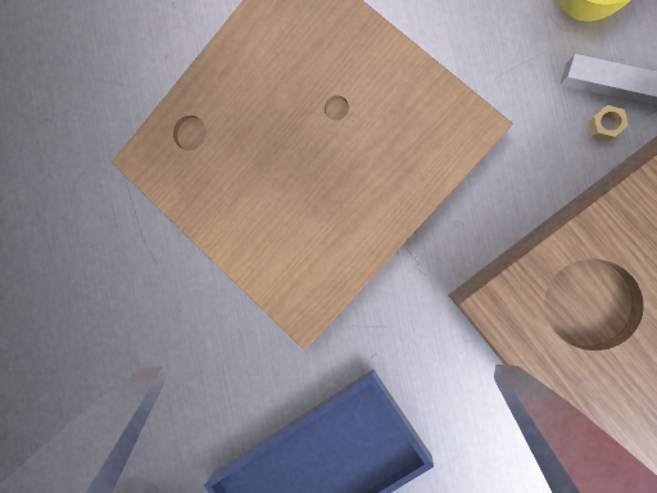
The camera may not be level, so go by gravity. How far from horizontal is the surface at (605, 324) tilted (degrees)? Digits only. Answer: 0
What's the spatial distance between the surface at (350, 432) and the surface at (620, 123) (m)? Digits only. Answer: 0.19
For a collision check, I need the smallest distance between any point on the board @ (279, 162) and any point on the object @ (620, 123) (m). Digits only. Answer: 0.04
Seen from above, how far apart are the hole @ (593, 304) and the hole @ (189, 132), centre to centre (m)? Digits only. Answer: 0.20
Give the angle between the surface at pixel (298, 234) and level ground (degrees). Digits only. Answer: 0
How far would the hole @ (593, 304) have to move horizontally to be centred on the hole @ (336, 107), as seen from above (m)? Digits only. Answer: 0.14
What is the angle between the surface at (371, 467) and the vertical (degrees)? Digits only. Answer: 90
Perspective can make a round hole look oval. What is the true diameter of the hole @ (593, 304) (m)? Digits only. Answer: 0.04
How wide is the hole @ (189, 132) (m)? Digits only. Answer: 0.02
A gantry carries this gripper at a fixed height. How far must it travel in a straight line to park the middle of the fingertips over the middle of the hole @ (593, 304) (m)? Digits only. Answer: 0.09
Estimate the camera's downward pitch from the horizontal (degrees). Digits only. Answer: 81
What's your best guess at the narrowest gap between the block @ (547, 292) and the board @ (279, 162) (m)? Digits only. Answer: 0.03
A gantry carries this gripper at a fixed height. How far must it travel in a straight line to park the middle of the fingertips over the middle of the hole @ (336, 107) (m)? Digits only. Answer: 0.10
